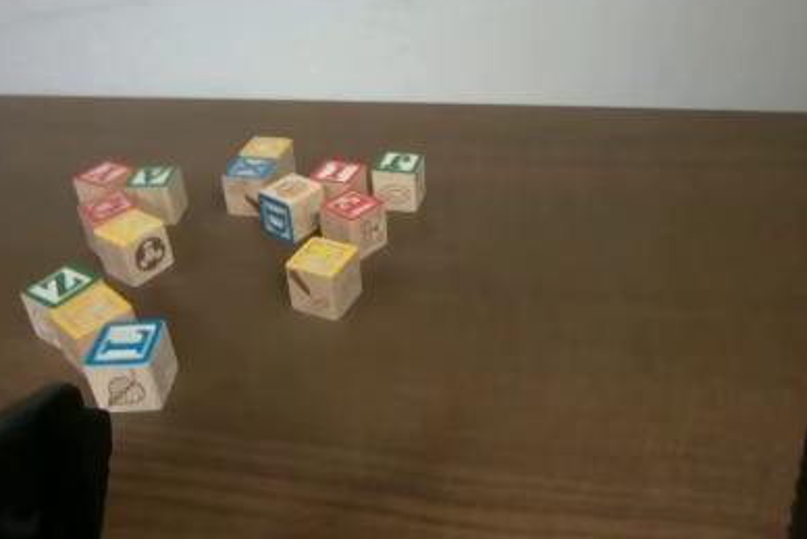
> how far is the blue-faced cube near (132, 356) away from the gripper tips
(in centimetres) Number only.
25.5
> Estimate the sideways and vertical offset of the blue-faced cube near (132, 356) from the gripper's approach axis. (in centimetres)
left by 13.3, down by 13.0
